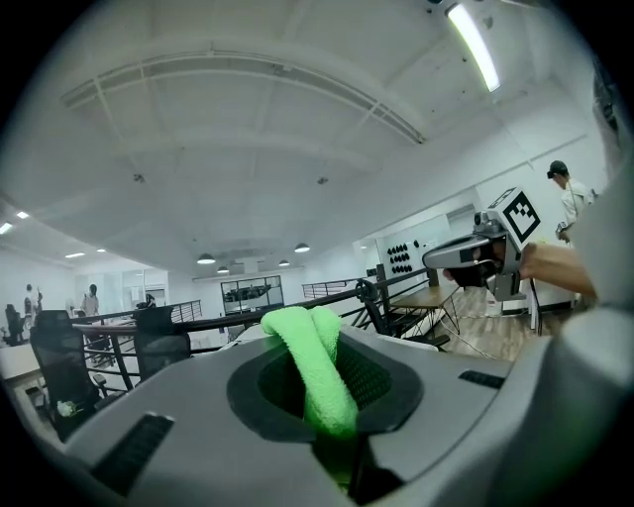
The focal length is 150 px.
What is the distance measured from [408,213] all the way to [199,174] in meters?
4.434

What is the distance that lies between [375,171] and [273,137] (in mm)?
2491

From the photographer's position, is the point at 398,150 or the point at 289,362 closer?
the point at 289,362

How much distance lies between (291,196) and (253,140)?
1.792 m

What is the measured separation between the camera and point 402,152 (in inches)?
105.03

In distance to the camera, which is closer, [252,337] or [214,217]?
[252,337]

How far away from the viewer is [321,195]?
400.1cm

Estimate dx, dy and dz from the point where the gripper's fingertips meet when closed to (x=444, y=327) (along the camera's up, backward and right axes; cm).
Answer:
(-117.2, -178.7, 209.1)

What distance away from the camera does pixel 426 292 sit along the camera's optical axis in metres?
1.901

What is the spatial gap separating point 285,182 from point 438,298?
3.623m

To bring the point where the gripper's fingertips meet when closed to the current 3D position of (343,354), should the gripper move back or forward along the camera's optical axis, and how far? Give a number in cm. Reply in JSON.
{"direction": "back", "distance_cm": 2.7}

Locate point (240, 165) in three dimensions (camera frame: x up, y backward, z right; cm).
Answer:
(178.7, -257.1, -157.5)

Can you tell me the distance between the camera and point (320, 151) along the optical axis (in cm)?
266.8

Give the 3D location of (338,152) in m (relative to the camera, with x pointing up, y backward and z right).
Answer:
(2.136, -2.758, 0.423)

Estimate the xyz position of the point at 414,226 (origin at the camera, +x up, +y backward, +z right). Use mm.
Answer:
(931, -4482, 3248)

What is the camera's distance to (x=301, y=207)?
169.87 inches

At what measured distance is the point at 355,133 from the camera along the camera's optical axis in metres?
2.346

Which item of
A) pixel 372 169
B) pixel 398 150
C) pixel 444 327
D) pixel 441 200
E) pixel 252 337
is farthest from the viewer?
pixel 372 169

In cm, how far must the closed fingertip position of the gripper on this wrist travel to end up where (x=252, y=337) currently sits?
64.0

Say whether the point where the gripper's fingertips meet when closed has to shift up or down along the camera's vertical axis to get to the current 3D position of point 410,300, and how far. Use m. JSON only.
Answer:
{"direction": "down", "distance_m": 0.545}

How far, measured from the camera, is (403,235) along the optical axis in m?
4.856

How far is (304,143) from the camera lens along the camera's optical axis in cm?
243.6

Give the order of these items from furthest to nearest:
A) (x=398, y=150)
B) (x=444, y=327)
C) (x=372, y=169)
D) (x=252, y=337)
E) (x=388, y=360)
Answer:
1. (x=372, y=169)
2. (x=398, y=150)
3. (x=444, y=327)
4. (x=252, y=337)
5. (x=388, y=360)

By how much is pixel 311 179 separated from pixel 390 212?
202.1 centimetres

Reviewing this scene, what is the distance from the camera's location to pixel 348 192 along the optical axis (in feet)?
13.438

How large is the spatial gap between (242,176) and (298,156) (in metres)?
1.294

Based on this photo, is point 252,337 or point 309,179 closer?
point 252,337
